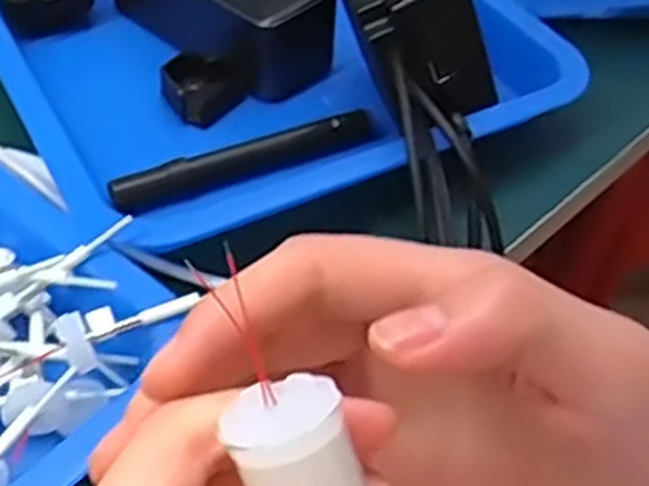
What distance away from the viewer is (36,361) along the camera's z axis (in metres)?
0.313

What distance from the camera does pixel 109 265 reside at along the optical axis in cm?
33.1

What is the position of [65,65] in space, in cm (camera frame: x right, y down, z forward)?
(-13.5, -9.3, 45.7)

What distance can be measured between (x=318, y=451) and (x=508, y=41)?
359mm

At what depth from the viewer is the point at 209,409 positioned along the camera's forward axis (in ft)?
0.548

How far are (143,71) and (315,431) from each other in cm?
34.5

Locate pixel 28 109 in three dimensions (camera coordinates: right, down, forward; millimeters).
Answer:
(-132, -60, 392)

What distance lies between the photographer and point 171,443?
162 mm

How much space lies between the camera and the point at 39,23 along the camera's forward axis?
19.03 inches

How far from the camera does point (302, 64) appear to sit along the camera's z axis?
449mm

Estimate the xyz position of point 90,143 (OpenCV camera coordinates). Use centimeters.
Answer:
(-11.4, -4.9, 42.7)

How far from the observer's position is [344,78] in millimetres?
464

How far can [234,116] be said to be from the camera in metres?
0.442

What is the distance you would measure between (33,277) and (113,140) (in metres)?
0.125

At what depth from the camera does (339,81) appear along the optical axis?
46.4cm

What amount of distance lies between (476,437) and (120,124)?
279mm
